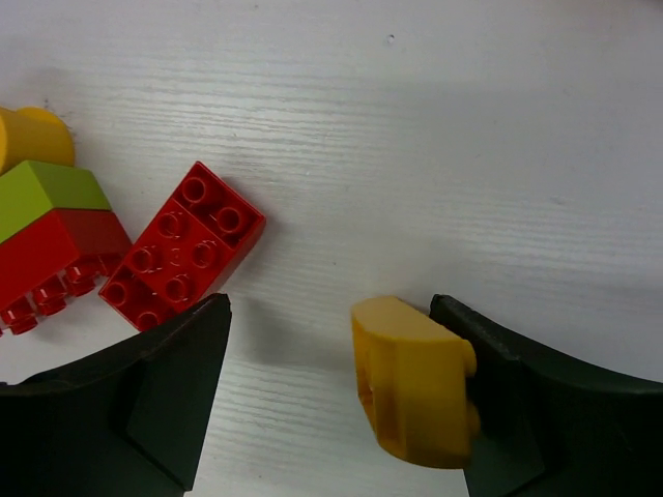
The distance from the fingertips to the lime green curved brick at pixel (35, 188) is 11 centimetres.
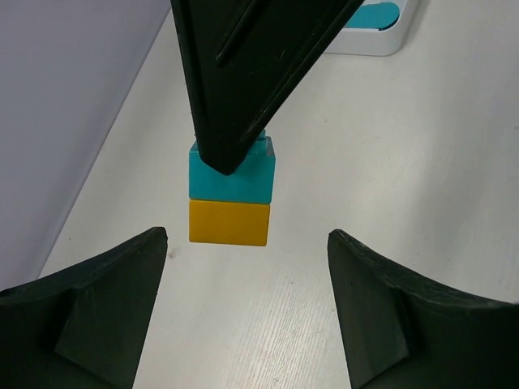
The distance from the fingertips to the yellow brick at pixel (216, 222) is 3 centimetres.
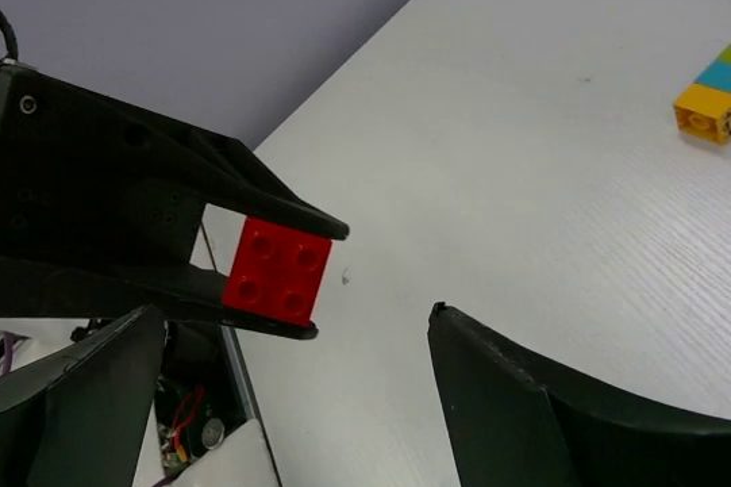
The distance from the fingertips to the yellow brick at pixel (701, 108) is 35 centimetres.
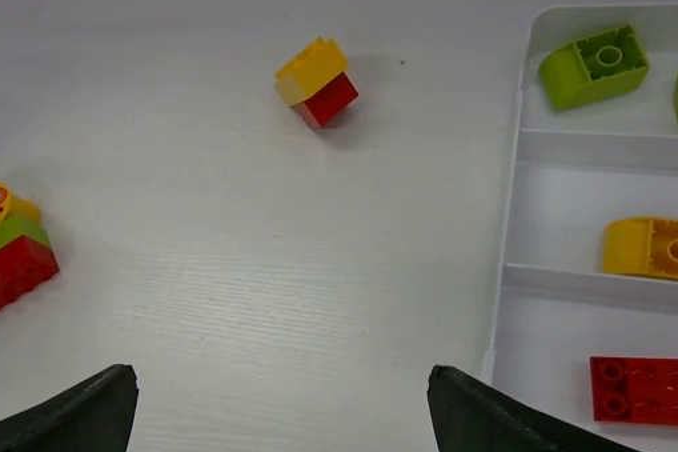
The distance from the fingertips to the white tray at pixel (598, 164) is 26 centimetres.
